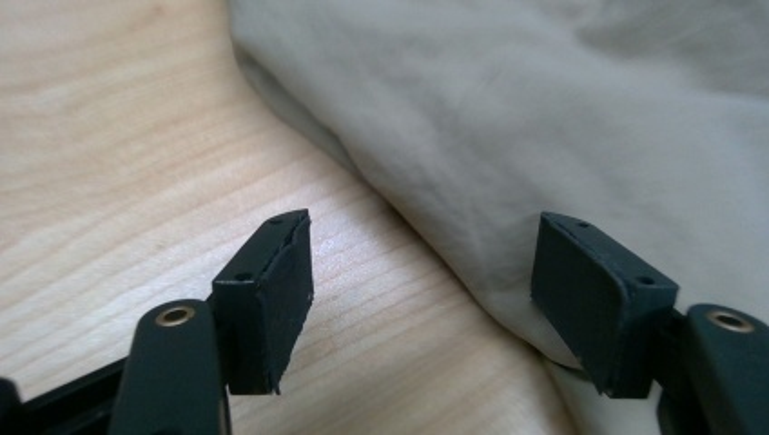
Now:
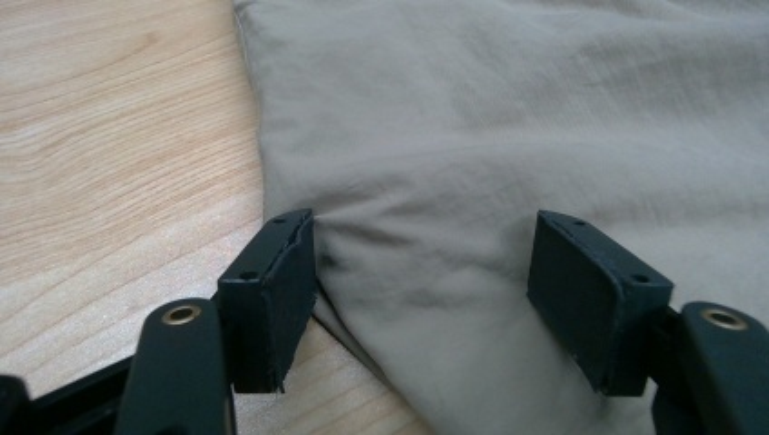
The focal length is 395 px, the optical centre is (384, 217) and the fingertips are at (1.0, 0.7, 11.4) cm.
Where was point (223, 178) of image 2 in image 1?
[234, 141]
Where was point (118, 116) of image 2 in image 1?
[133, 81]
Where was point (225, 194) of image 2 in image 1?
[236, 155]
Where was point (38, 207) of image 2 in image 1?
[67, 160]
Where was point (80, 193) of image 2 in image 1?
[105, 149]
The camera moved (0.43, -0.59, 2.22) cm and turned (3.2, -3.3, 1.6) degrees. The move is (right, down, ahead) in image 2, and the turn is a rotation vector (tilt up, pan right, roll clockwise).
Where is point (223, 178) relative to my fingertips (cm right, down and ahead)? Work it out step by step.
In image 1: (234, 141)
Lens distortion: small
With the camera's turn undone = (234, 141) rotated by (-3.2, 3.3, -1.6) degrees = (259, 169)
Parallax in x = 259 - 223 = 36 px
Pixels from centre = 259 - 384 = -125 px
Depth = (focal length · move right - pixels from centre · move ahead) / parallax = (395 · 0.43 - (-125) · 2.22) / 36 = (169.85 - (-277.5)) / 36 = 447.35 / 36 = 12.4 cm
Right of the camera = (x - centre x) · depth / focal length = (223 - 384) · 12.4 / 395 = -5.1 cm
Down from the camera = (y - centre y) · depth / focal length = (178 - 217) · 12.4 / 395 = -1.2 cm
Offset = (right, down, depth) - fingertips = (-5.1, -1.2, 12.4) - (1.0, 0.7, 11.4) = (-6.1, -1.9, 1.0) cm
Is that point where the fingertips would close? no
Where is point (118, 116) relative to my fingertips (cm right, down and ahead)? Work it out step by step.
In image 1: (133, 81)
Lens distortion: small
With the camera's turn undone = (133, 81) rotated by (-3.2, 3.3, -1.6) degrees = (164, 116)
Parallax in x = 164 - 118 = 46 px
Pixels from centre = 164 - 384 = -220 px
Depth = (focal length · move right - pixels from centre · move ahead) / parallax = (395 · 0.43 - (-220) · 2.22) / 46 = (169.85 - (-488.4)) / 46 = 658.25 / 46 = 14.3 cm
Right of the camera = (x - centre x) · depth / focal length = (118 - 384) · 14.3 / 395 = -9.6 cm
Down from the camera = (y - centre y) · depth / focal length = (116 - 217) · 14.3 / 395 = -3.7 cm
Offset = (right, down, depth) - fingertips = (-9.6, -3.7, 14.3) - (1.0, 0.7, 11.4) = (-10.6, -4.4, 2.9) cm
Is that point where the fingertips would close? no
